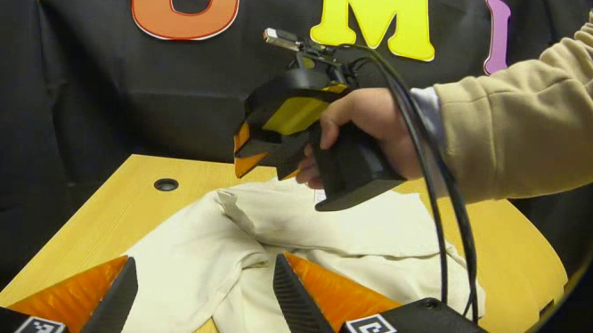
[request] Please tell me the depth of pixel (294, 262) as seen from the camera. Measure in inches. Just the number.
[reply] 5.6
[request] depth of pixel (68, 134) relative to pixel (418, 236), how much more
Measure in inches. Just the number.
[reply] 4.5
[request] Pixel (63, 208) vs pixel (11, 123), which is nearer the lens?
[reply] pixel (11, 123)
[request] Give me the direct distance from pixel (63, 208) to pixel (11, 123). Measure in inches. Just the number.
[reply] 14.7
[request] Give me the depth of pixel (276, 112). Measure in inches. Just the number.
[reply] 9.3
[request] Estimate how far from the lens pixel (355, 126) is. Measure in inches. Just the number.
[reply] 8.9
[request] Give an estimate of the distance between pixel (294, 262) and pixel (355, 126). Measure in inches. Just the number.
[reply] 5.2
